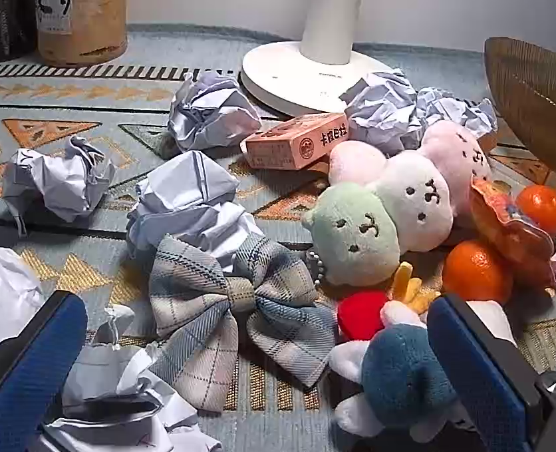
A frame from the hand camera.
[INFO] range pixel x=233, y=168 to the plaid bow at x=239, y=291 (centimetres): 11.8
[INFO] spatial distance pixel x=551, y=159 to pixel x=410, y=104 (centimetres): 14.9
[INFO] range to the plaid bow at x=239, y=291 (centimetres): 15.5
